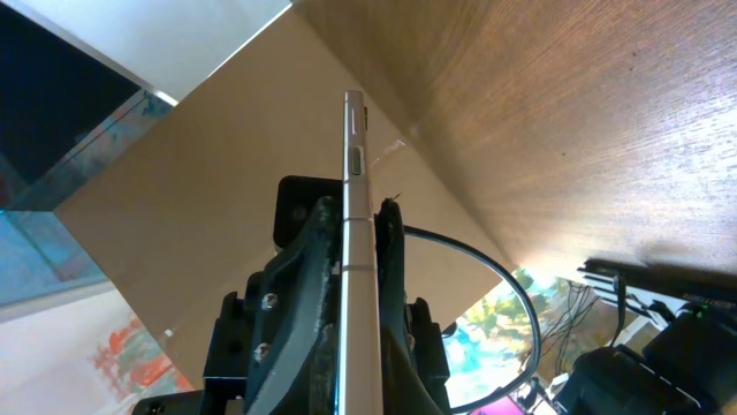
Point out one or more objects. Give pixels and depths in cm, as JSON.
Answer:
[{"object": "phone", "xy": [356, 287], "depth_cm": 7.4}]

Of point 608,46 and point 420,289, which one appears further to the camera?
point 420,289

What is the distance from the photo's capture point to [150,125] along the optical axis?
2.974 ft

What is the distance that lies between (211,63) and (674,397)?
955 mm

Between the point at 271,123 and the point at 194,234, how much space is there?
1.056 ft

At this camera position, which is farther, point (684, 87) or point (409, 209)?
point (409, 209)

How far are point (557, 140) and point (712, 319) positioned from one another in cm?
20.0

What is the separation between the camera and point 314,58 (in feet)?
2.914

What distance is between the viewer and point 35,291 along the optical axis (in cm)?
147.7

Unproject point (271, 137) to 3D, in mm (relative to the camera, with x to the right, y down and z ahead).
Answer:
(-223, -163, 889)

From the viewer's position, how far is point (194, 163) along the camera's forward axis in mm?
893

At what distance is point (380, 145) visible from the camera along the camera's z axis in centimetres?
87.9

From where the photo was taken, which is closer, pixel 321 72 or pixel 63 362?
pixel 321 72

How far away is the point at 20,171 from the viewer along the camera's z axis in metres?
0.834

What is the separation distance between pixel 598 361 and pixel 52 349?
6.948ft

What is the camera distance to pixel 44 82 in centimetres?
69.2

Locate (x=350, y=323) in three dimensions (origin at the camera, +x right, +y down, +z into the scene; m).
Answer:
(-0.003, 0.021, 0.069)

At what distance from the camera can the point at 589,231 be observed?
459mm
